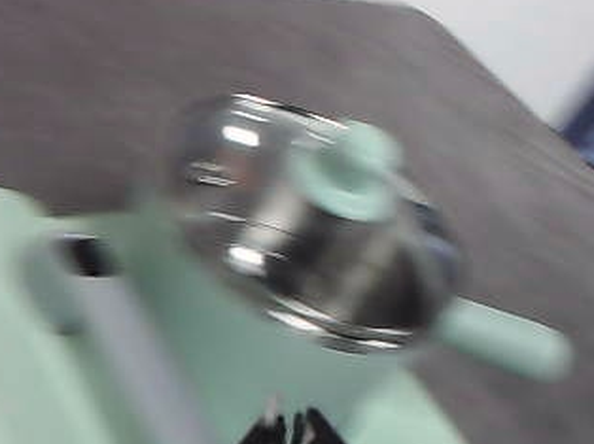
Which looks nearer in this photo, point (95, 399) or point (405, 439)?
point (95, 399)

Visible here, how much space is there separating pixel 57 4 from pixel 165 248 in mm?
438

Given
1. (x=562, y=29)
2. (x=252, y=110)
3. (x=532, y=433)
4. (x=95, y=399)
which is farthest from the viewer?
(x=562, y=29)

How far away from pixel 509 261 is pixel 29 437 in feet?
1.767

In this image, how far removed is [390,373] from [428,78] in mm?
653

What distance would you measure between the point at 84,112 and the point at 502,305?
363 mm

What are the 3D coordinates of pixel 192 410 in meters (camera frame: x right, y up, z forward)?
(-0.037, -0.067, 0.301)

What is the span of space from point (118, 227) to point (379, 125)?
432 mm

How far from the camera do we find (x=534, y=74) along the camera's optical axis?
1429mm

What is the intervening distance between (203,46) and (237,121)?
0.376 meters

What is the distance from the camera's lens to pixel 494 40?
1298mm

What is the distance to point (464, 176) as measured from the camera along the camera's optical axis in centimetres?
84.4

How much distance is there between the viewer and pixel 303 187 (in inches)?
14.83

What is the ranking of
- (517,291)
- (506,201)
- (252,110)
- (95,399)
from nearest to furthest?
(95,399) → (252,110) → (517,291) → (506,201)

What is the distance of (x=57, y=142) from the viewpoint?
587 millimetres

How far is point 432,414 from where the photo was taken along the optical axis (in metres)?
0.472

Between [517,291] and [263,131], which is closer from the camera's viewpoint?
[263,131]

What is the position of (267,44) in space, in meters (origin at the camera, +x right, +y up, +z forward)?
(-0.029, 0.178, 0.859)

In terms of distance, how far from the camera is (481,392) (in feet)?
1.976

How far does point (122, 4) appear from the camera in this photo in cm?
77.4

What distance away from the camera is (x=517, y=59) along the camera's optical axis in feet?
4.483

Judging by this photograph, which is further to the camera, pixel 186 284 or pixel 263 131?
pixel 263 131

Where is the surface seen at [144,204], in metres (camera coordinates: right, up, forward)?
(-0.067, 0.007, 0.375)
